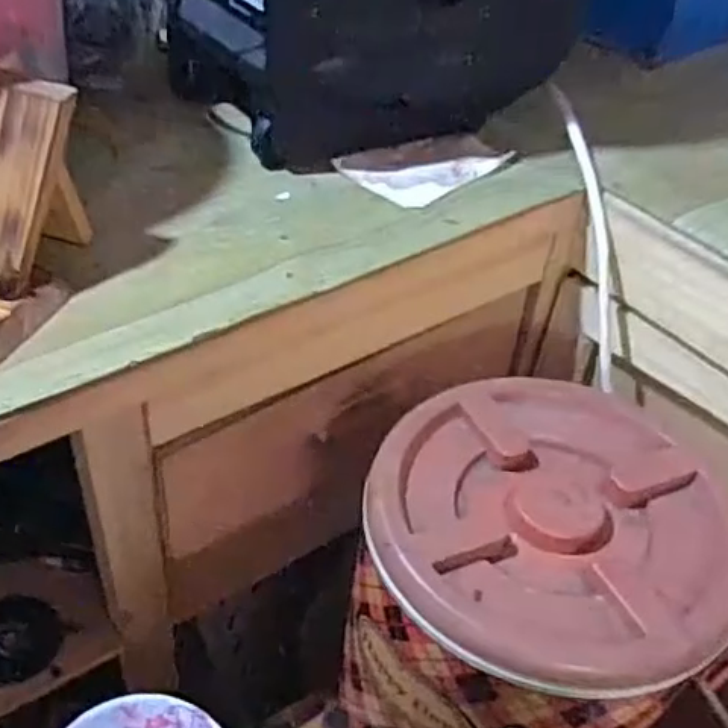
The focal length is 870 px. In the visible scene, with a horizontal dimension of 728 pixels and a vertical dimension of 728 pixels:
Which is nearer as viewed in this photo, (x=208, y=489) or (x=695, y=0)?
(x=208, y=489)

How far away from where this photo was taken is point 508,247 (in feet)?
2.70

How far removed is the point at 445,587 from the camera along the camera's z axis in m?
0.60

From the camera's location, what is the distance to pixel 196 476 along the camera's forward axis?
720mm

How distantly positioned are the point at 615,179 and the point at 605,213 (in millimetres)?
38

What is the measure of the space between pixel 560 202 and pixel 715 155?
0.506 feet

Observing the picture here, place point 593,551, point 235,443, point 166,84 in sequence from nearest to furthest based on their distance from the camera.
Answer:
point 593,551, point 235,443, point 166,84

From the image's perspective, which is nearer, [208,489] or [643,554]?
[643,554]

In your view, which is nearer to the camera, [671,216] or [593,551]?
[593,551]

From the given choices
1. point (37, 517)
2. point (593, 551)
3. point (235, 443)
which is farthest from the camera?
point (37, 517)

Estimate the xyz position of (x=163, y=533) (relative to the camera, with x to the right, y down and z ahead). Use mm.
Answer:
(-175, 147, 728)

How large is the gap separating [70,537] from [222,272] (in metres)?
0.34

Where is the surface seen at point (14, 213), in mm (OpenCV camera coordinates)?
(-258, -111, 623)

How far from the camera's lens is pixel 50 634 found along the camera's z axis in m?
0.81

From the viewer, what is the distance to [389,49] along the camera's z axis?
0.80m

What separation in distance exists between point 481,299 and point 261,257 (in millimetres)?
227

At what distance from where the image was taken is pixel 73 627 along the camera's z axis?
0.83 meters

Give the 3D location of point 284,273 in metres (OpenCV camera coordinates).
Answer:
(-0.066, -0.070, 0.698)

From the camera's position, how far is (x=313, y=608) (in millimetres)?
880

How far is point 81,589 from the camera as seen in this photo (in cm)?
83.7

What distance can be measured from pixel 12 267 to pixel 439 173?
39.9 cm

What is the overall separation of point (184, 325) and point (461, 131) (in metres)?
0.38

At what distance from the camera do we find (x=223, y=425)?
0.71 m
